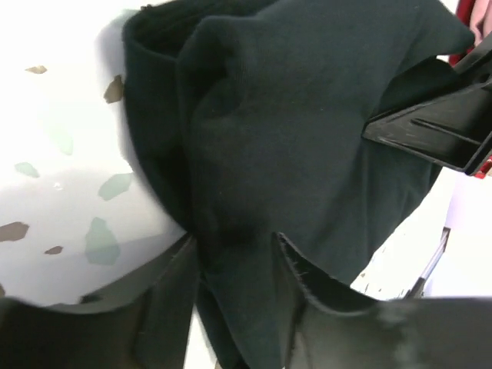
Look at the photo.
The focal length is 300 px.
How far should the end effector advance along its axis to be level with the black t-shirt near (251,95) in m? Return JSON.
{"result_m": 0.028}
